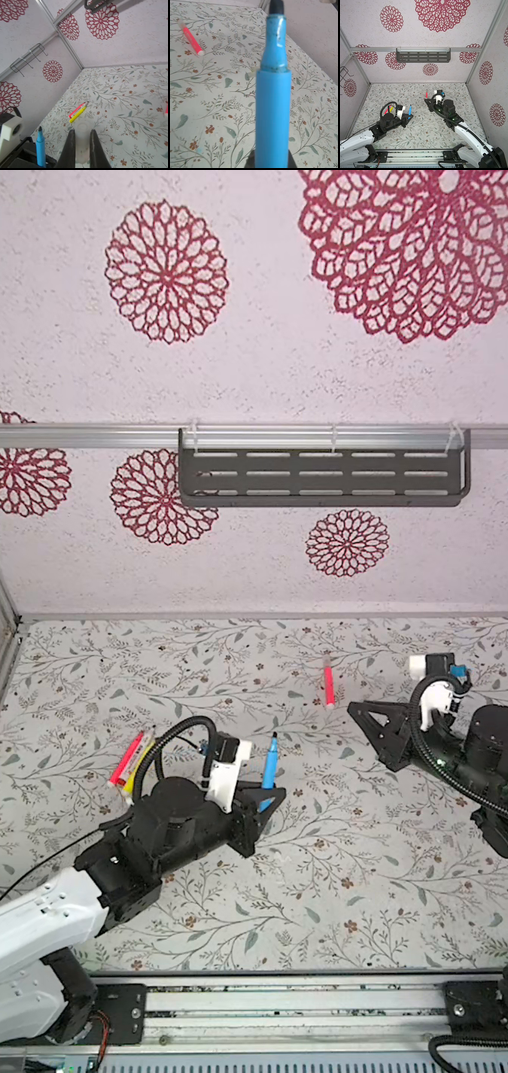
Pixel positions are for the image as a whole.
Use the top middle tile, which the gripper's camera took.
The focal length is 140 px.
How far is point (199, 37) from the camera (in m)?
0.42
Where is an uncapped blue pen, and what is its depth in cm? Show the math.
Position in the image: (272, 105)
Edges: (255, 99), (290, 99)
Span in the image = 290 - 255 = 35 px
True span ≈ 1.5 cm
Distance = focal length · true span / span in the image = 140 · 1.5 / 35 = 6.0 cm
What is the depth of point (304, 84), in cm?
51.2
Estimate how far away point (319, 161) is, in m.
0.34
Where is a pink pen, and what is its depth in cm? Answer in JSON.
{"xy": [192, 40], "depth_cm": 37.8}
